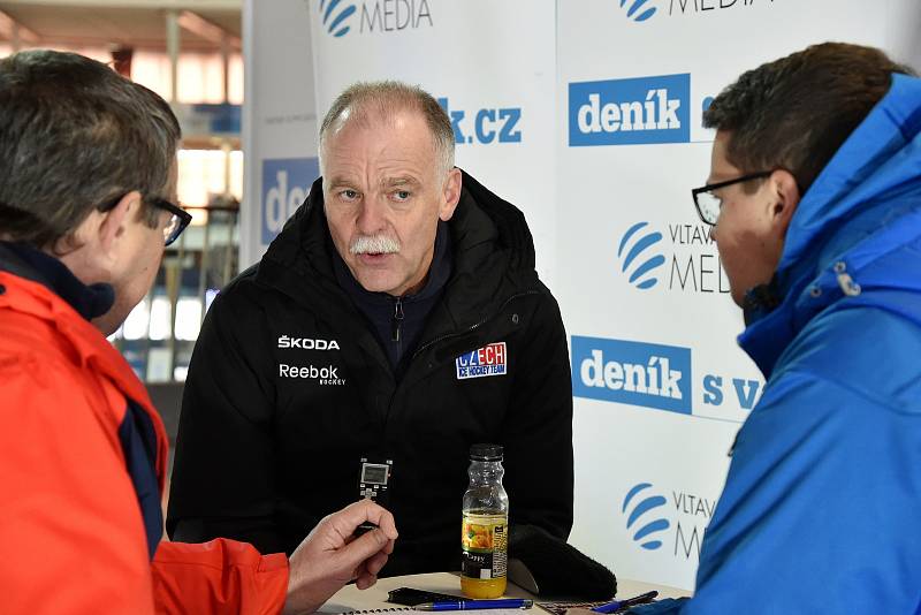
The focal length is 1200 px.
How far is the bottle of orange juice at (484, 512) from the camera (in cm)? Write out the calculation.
Opposite edges: (486, 444), (482, 599)
Actual size parallel to the image plane: about 23.7 cm
Size in pixels = sqrt((486 - 482)^2 + (599 - 444)^2) = 155 px
Depth = focal length * actual size / size in pixels = 1200 * 23.7 / 155 = 183.5 cm
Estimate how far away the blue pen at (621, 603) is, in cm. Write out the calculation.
Opposite edges: (594, 611), (658, 592)
Actual size parallel to the image plane: about 9.9 cm
Size in pixels = sqrt((658 - 594)^2 + (611 - 592)^2) = 67 px
Depth = focal length * actual size / size in pixels = 1200 * 9.9 / 67 = 177.3 cm
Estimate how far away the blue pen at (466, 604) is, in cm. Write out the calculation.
Opposite edges: (414, 607), (533, 603)
Actual size parallel to the image plane: about 17.4 cm
Size in pixels = sqrt((533 - 414)^2 + (607 - 603)^2) = 119 px
Depth = focal length * actual size / size in pixels = 1200 * 17.4 / 119 = 175.5 cm
